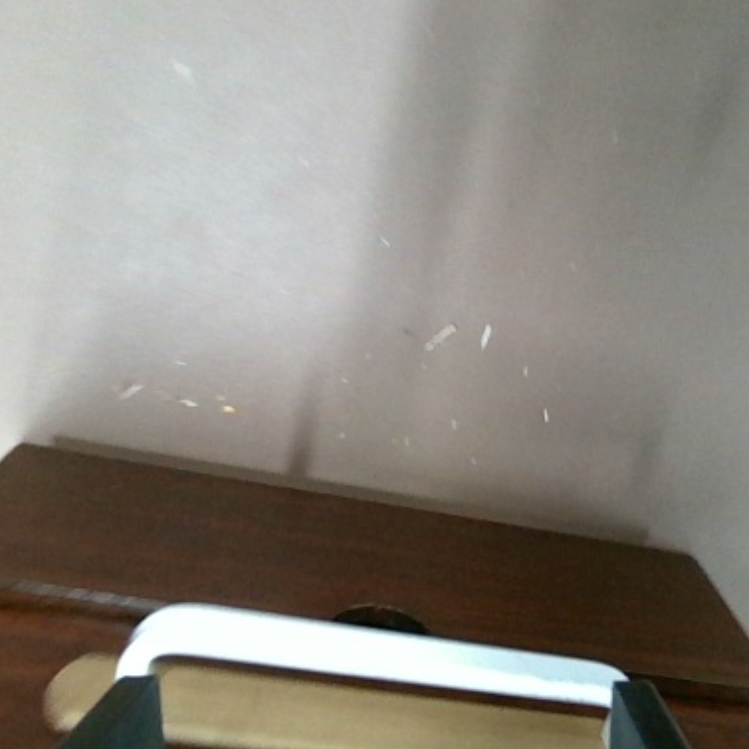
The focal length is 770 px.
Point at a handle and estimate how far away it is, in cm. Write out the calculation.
Pixel: (371, 648)
Edge pixels: (130, 640), (618, 670)
Apparent size = √((618 − 130)² + (670 − 640)²) = 489 px
True size ≈ 14.7 cm
Distance = focal length × true size / apparent size = 770 × 14.7 / 489 = 23.1 cm
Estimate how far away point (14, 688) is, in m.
0.221
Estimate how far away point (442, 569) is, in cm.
33.1
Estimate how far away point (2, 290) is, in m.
0.329
